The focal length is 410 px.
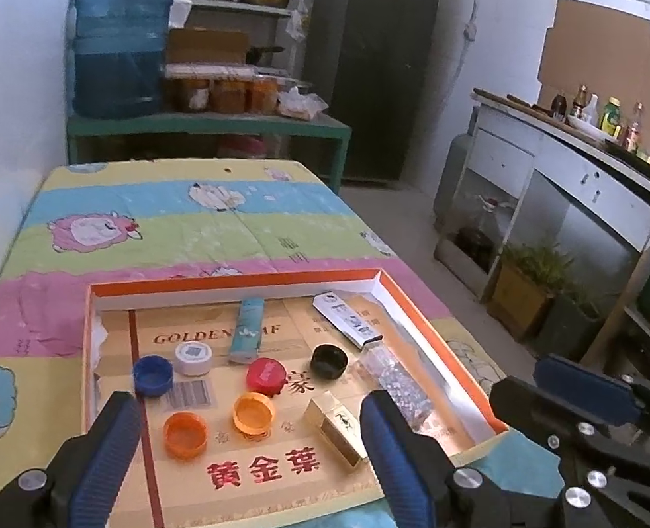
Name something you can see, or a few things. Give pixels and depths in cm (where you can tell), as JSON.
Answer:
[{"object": "shallow orange-rimmed cardboard tray", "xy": [425, 344], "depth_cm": 37.7}, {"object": "gold rectangular box", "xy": [337, 424], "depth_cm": 26.8}, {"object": "white printed long box", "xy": [347, 317], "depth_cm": 38.6}, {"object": "teal flat stick-shaped packet", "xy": [249, 329], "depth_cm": 33.5}, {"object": "clear glittery tube", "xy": [396, 391]}, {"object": "striped cartoon-print quilt", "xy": [190, 225], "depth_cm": 50.4}]

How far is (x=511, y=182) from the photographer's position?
1.365 meters

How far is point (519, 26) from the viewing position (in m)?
1.671

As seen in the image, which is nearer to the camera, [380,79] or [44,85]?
[44,85]

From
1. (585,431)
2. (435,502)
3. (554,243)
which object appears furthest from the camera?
(554,243)

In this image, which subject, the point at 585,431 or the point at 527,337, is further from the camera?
the point at 527,337

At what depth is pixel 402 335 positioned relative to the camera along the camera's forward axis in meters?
0.397

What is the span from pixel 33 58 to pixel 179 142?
1242 millimetres

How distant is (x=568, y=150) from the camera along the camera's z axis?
1.101m

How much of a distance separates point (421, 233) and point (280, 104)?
107.8cm

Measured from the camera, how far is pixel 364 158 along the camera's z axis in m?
2.338

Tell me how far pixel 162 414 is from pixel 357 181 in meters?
2.283

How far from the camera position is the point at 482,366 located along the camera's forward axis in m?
0.391

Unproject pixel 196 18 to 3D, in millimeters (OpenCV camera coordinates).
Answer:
(-635, -1367, 1864)

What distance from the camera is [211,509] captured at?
0.208 metres

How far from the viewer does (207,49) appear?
3.392ft

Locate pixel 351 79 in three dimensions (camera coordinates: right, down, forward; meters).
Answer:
(0.174, -0.984, 2.019)

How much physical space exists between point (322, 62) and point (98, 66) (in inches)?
56.38
